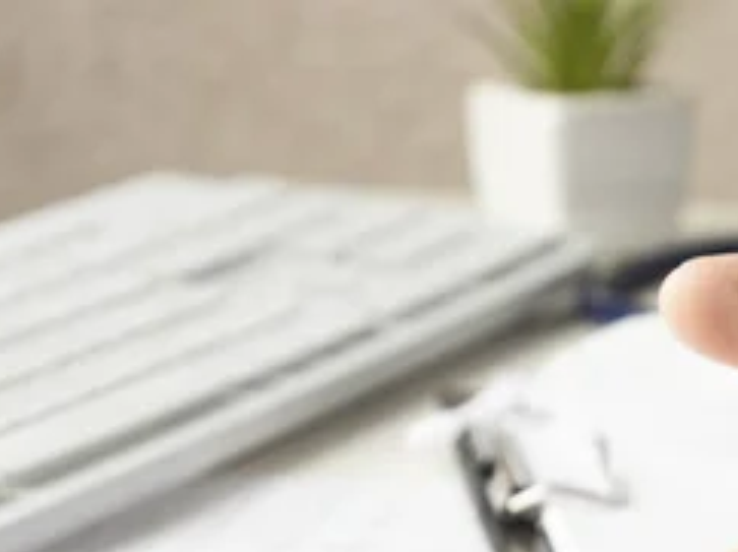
Before I go further, how long is the white ceramic pot? Measure in centimeters.

around 6.2 cm

